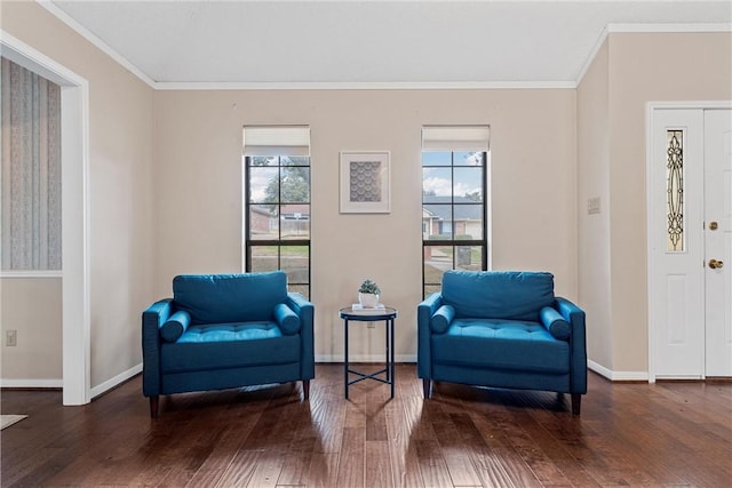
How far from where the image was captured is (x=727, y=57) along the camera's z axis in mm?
3592

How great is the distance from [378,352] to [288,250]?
1.29 m

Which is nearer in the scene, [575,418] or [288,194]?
[575,418]

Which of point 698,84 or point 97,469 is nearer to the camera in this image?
point 97,469

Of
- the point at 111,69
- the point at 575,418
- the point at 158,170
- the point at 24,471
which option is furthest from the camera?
the point at 158,170

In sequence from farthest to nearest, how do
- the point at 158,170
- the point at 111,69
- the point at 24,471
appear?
the point at 158,170 → the point at 111,69 → the point at 24,471

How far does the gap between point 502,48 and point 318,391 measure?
10.5 feet

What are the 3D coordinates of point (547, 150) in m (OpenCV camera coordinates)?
(1.70, -0.88, 4.21)

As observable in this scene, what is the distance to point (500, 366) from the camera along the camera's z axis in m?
2.99

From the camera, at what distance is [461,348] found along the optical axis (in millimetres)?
3070

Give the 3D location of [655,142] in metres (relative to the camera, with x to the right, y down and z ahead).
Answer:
(2.33, -0.82, 3.62)

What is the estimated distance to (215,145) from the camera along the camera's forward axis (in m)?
4.23

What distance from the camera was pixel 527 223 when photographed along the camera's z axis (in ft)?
13.8

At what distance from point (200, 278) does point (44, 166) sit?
1470 mm

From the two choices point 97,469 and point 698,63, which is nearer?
point 97,469

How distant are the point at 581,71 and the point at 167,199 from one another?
3978 mm

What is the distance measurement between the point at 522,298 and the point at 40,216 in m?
3.77

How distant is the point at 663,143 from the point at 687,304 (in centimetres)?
131

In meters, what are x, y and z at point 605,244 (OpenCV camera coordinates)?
(1.96, 0.00, 3.68)

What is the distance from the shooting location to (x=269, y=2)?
3.39 meters

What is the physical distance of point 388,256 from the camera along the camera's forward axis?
4215mm

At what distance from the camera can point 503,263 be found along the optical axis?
423cm

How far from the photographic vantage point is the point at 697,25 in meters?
3.57
